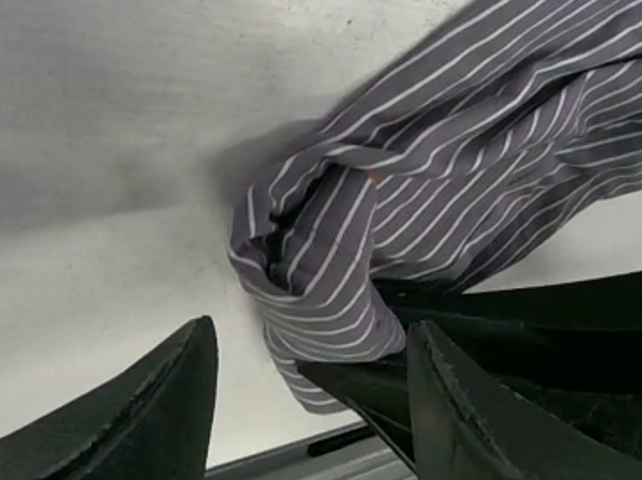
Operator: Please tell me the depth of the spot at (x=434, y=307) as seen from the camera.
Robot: Maybe 212mm.
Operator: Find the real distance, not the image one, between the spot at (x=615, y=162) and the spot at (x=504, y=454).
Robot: It's about 202mm.
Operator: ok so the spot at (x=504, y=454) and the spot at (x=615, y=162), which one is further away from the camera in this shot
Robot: Probably the spot at (x=615, y=162).
